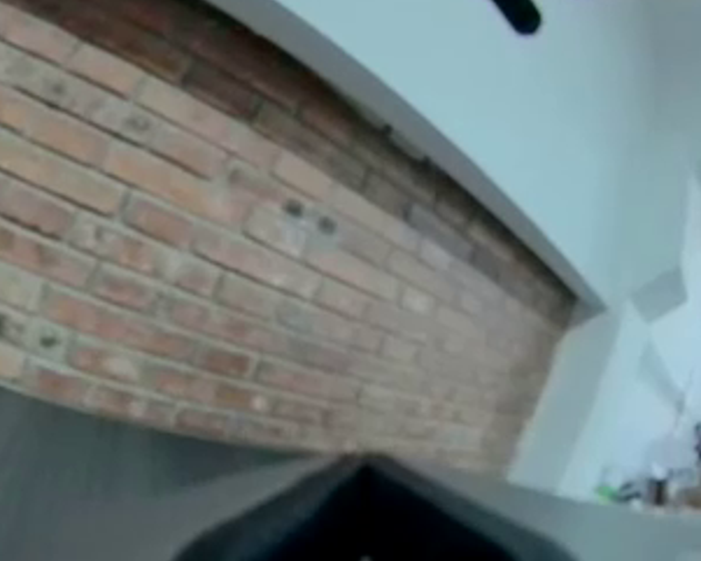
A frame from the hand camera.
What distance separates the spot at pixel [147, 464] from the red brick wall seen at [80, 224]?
0.351 m
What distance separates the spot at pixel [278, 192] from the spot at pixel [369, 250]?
0.210 m
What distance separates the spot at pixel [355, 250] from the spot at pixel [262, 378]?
0.292 m
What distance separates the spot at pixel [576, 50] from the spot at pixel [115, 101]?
1.117 m
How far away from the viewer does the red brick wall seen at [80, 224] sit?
0.432 m
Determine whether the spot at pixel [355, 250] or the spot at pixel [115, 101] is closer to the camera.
the spot at pixel [115, 101]
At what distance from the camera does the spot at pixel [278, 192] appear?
0.575 m
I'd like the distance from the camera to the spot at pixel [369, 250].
0.681 m
